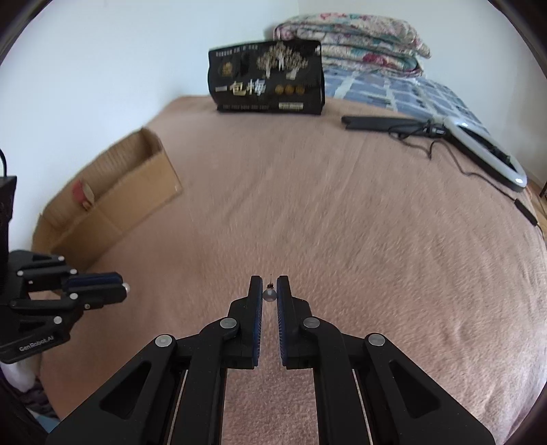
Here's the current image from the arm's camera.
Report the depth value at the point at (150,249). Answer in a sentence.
The point at (150,249) is at a depth of 19.9 cm.
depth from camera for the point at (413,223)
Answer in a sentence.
In camera coordinates, the point at (413,223) has a depth of 17.7 cm.
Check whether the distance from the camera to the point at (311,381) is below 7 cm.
No
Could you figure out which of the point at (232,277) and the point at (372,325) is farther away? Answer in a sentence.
Measured from the camera, the farther of the point at (232,277) and the point at (372,325) is the point at (232,277).
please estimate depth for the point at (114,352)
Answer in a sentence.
From the look of it, the point at (114,352) is 13.2 cm from the camera.
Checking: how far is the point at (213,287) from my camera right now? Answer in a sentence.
The camera is separated from the point at (213,287) by 16.6 cm.
